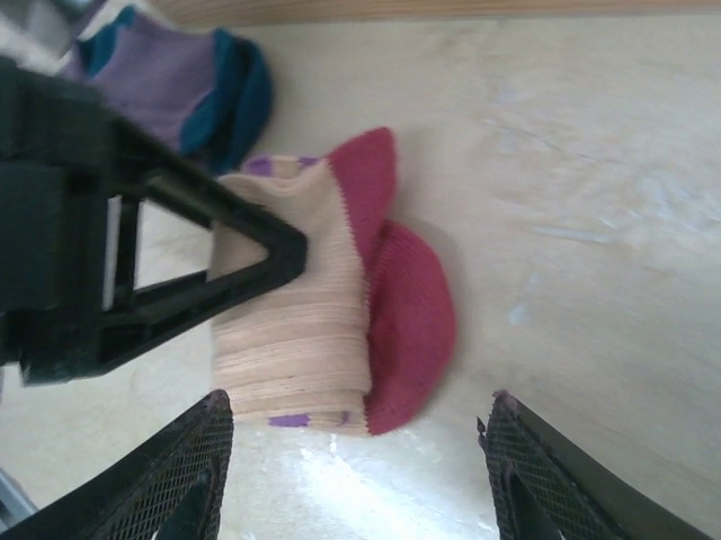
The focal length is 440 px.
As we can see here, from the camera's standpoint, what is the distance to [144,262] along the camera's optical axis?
0.246m

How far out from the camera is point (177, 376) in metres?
0.216

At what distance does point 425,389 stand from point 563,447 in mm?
85

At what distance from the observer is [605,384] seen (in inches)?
5.36

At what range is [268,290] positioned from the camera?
15.1 cm

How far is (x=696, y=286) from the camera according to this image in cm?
13.1

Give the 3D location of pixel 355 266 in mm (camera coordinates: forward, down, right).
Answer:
(157, 0, -1)

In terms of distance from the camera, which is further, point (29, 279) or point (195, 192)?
point (195, 192)

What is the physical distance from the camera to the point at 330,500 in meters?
0.167

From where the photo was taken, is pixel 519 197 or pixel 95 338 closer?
pixel 95 338

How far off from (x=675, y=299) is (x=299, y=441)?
0.465ft

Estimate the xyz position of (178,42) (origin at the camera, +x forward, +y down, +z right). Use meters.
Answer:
(0.267, -0.137, -0.109)

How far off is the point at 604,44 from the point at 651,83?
0.024m

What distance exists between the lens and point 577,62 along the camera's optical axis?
16.3 centimetres

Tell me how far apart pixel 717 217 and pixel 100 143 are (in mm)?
168

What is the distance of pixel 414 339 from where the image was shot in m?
0.157

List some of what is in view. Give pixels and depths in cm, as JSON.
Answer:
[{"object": "roll", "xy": [294, 326], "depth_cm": 15.0}, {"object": "purple sock", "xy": [169, 79], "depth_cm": 25.6}]

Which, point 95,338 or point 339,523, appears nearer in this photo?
point 95,338
